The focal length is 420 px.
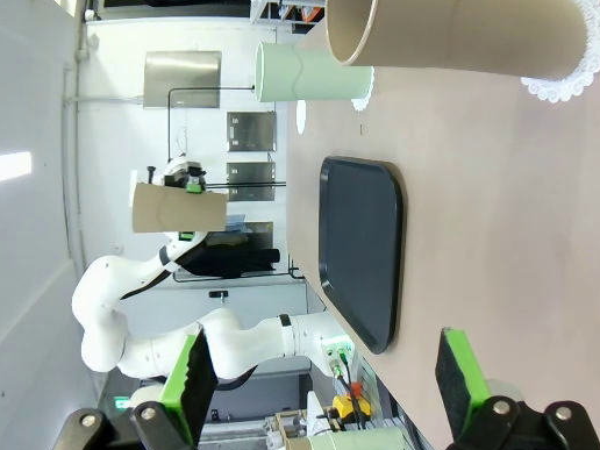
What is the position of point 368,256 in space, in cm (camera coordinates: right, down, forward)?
(9.9, 4.6, 61.1)

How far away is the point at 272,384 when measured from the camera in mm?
5071

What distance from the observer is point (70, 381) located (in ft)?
11.317

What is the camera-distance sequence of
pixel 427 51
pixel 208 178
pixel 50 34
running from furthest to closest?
pixel 208 178 → pixel 50 34 → pixel 427 51

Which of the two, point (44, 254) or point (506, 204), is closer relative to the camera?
point (506, 204)

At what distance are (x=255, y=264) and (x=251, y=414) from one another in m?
2.098

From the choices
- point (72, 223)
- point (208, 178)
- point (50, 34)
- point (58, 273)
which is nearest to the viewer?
point (50, 34)

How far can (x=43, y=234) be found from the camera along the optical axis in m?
3.131

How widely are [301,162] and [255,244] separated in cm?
351.0

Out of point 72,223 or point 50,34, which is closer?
point 50,34

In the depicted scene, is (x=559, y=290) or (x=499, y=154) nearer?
(x=559, y=290)

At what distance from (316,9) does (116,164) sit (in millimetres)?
2448

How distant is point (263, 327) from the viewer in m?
1.078

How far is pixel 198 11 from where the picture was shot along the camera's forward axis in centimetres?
392.1

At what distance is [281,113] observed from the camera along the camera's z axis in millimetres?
4323

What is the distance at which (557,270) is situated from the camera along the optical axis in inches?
10.15

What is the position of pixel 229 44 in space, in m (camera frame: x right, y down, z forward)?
(-0.740, -1.857, 4.059)

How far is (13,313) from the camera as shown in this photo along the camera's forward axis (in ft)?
8.250

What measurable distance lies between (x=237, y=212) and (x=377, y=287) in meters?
3.887

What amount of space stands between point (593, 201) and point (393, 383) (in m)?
0.391

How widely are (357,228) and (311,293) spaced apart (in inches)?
161.01

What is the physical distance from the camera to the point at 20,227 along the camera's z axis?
269.7 cm

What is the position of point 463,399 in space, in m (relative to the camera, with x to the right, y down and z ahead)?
(0.044, 0.048, 0.103)
